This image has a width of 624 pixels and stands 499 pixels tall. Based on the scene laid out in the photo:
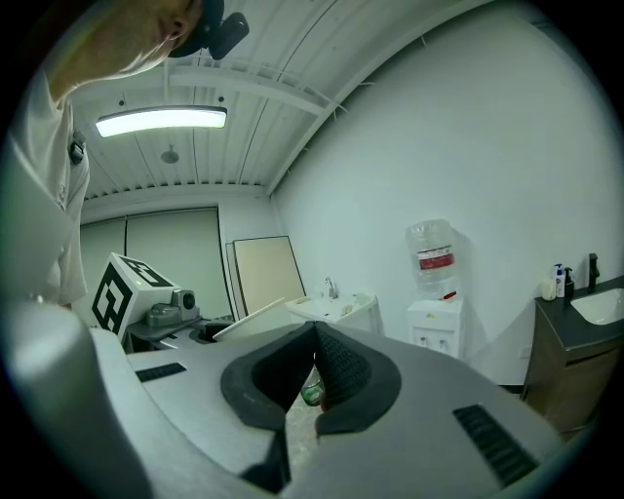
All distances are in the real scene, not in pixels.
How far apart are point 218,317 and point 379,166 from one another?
9.404ft

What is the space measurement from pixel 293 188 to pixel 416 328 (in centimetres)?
219.7

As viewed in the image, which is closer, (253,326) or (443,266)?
(253,326)

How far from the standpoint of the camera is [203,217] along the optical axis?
2.241 m

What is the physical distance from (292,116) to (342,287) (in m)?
2.071

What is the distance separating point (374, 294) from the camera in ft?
4.012

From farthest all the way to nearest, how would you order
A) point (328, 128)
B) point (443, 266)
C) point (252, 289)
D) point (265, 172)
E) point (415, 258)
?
1. point (265, 172)
2. point (252, 289)
3. point (328, 128)
4. point (415, 258)
5. point (443, 266)

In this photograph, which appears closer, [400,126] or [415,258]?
[415,258]

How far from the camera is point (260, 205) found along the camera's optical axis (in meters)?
2.649

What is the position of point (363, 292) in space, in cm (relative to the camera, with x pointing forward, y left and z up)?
(132.4, -46.8, -42.0)

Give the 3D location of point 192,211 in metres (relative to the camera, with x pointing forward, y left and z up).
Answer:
(2.158, 2.160, 0.653)

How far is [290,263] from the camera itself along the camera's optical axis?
2269 millimetres

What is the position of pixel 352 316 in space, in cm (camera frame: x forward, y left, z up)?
(103.7, -29.3, -51.2)

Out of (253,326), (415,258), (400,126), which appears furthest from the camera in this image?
(400,126)

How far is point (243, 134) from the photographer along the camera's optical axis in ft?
4.742

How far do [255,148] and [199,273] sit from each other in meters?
2.090

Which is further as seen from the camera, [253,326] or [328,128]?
[328,128]

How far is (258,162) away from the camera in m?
2.053

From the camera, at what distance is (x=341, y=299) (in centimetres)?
148.3

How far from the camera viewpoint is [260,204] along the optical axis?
8.684ft

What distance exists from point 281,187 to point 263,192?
0.450 meters

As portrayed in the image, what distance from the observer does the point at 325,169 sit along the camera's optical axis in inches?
61.75

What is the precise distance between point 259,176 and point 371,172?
6.799 feet
